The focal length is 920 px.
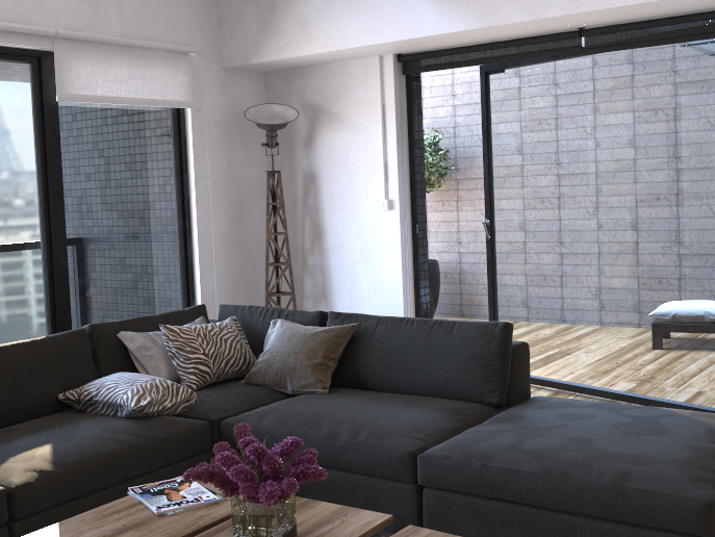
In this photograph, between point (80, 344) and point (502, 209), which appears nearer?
point (80, 344)

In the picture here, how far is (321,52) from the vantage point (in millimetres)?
5170

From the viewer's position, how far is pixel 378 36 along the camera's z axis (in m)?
4.94

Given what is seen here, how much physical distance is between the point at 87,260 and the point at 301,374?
4.87 ft

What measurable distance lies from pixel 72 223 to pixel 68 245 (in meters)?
0.12

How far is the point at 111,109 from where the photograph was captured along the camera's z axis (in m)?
5.02

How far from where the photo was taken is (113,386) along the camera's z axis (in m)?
3.89

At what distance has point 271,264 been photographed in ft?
18.6

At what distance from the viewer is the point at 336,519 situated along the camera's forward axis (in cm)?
264

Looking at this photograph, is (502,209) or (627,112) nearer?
(627,112)

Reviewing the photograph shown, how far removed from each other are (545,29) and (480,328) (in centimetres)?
174

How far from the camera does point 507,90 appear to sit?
5.86m

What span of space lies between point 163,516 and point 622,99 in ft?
11.9

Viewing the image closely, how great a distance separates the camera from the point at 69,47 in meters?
4.67

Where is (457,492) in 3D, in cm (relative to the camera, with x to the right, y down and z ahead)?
(34, 77, 323)

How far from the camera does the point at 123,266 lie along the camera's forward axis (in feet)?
16.8

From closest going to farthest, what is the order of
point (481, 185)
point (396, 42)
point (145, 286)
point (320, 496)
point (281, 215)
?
point (320, 496) → point (396, 42) → point (145, 286) → point (281, 215) → point (481, 185)

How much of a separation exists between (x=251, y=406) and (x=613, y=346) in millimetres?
2364

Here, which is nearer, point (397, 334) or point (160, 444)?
point (160, 444)

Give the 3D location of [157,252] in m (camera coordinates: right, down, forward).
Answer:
(-1.16, -0.09, 5.32)

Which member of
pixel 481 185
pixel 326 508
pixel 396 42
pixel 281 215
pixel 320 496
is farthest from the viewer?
pixel 481 185

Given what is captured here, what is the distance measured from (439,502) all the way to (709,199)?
2.51m

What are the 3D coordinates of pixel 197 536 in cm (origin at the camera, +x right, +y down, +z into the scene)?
(-44, 74, 255)
